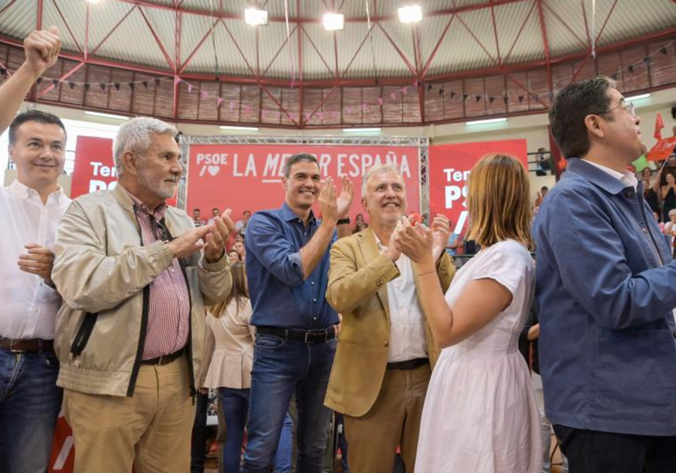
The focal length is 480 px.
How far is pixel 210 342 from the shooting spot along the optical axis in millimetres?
3574

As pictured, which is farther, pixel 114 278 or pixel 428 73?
pixel 428 73

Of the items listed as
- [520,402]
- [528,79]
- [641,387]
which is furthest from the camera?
[528,79]

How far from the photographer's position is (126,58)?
13922 mm

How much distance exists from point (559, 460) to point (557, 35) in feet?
40.9

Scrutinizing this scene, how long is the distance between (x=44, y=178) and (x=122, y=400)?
1007 millimetres

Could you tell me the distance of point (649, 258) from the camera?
1.29m

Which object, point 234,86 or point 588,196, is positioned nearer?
point 588,196

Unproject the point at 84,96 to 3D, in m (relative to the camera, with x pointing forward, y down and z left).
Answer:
(13.54, -4.00, 7.21)

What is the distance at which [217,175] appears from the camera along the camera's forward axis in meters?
8.26

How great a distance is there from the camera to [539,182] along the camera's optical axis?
12.2 m

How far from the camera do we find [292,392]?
237 cm

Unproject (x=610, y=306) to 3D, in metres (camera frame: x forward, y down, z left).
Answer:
(1.16, 0.17, -0.66)

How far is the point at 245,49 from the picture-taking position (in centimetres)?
1407

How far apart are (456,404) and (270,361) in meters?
1.10

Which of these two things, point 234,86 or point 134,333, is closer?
point 134,333

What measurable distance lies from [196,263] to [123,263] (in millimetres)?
551

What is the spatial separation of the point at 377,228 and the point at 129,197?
1.14m

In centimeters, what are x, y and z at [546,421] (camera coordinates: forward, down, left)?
(324, 126, -142)

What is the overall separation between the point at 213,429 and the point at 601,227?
3.94 metres

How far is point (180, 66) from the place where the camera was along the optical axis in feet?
45.6

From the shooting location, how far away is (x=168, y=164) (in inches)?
77.8

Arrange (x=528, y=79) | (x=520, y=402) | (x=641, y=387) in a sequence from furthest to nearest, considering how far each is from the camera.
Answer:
(x=528, y=79) > (x=520, y=402) > (x=641, y=387)
